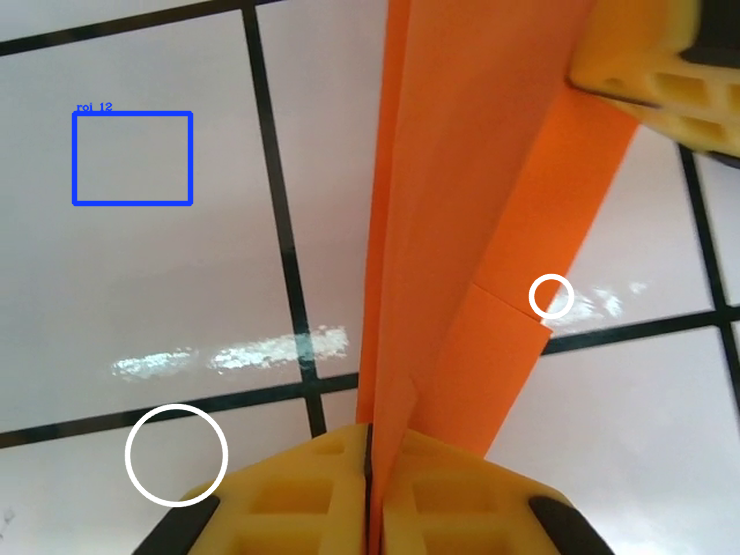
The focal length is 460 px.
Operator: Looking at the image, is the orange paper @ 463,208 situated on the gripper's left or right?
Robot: right
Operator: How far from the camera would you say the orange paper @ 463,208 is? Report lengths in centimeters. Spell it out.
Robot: nine centimetres
